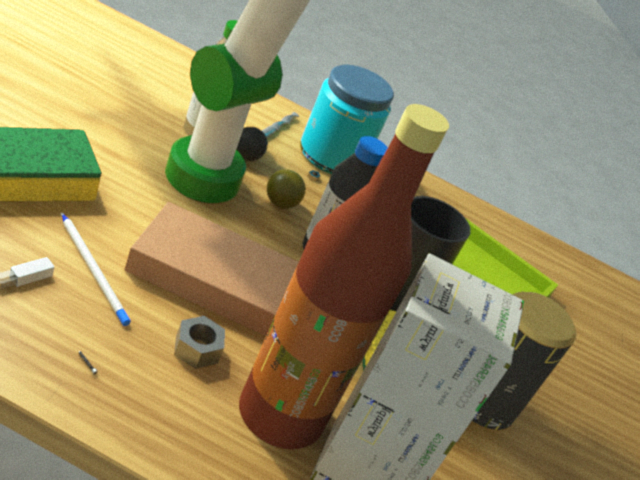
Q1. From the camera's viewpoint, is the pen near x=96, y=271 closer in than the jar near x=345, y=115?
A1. yes

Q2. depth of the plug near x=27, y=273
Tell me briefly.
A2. 73.6 cm.

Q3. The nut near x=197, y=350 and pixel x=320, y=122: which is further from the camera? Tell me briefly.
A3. Farther: pixel x=320, y=122

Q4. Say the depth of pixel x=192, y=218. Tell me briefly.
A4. Depth: 83.9 cm.

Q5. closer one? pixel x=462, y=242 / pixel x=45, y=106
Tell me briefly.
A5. Pixel x=462, y=242 is nearer the lens.

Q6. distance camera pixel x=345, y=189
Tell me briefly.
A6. Somewhere near 84.6 cm.

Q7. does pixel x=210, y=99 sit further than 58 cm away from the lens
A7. yes

